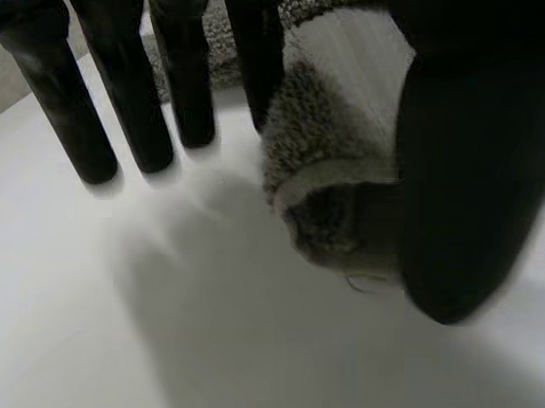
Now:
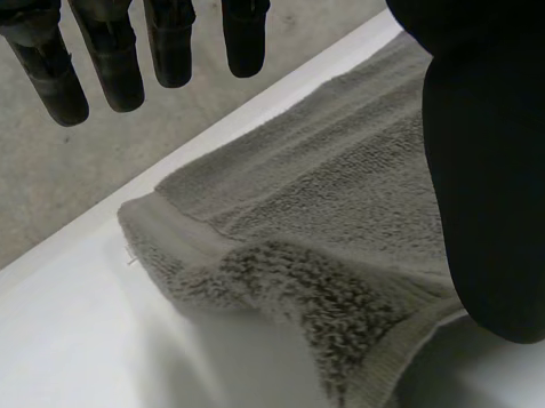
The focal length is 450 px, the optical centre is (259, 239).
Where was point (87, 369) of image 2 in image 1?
[16, 275]
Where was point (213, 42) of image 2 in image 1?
out of view
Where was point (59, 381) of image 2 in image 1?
out of view
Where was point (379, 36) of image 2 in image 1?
out of view
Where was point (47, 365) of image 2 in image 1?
out of view
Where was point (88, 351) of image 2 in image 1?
[17, 255]
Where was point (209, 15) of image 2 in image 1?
out of view
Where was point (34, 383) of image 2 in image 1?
out of view
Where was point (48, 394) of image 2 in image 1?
out of view
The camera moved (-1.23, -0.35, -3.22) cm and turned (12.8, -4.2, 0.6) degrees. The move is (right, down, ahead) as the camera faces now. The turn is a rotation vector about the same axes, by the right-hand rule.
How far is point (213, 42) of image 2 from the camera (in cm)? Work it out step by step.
Same point in image 1: out of view, so can't triangulate
Depth ~ 71.4 cm
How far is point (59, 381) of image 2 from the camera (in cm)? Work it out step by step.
Same point in image 1: out of view, so can't triangulate
Depth ~ 31.6 cm
